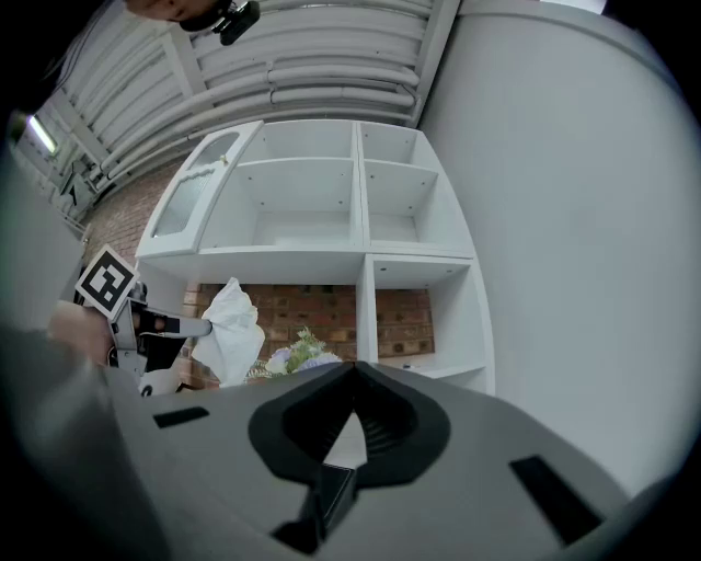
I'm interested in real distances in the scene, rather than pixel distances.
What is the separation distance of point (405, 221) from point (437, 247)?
35.2cm

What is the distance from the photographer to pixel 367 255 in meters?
0.340

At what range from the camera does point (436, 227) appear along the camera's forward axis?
19.77 inches

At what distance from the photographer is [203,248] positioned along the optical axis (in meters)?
0.323

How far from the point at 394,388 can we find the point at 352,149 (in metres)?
0.678

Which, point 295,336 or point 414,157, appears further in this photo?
point 414,157

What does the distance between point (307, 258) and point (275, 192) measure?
367 millimetres

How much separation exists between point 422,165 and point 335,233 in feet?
1.460

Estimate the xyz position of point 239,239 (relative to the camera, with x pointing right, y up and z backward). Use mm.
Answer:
(-389, 141, -491)

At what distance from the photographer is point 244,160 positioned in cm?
44.1

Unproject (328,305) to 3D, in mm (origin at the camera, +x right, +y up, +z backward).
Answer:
(-93, -89, -598)

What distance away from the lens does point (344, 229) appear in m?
0.625

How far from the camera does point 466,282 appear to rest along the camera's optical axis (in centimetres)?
37.2

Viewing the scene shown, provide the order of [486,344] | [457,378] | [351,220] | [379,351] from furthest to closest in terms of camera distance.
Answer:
[379,351]
[351,220]
[457,378]
[486,344]

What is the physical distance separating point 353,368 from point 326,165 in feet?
1.789

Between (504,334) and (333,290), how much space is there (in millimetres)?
671

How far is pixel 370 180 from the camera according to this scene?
1.642ft

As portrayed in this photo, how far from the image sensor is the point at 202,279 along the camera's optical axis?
1.584 feet

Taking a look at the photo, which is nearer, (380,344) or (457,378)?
(457,378)

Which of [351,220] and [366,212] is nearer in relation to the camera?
[366,212]

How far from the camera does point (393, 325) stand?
594 millimetres

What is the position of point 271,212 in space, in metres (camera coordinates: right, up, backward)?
(-0.345, 0.289, -0.623)

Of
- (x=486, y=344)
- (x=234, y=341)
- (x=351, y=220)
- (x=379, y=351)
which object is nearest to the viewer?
(x=234, y=341)
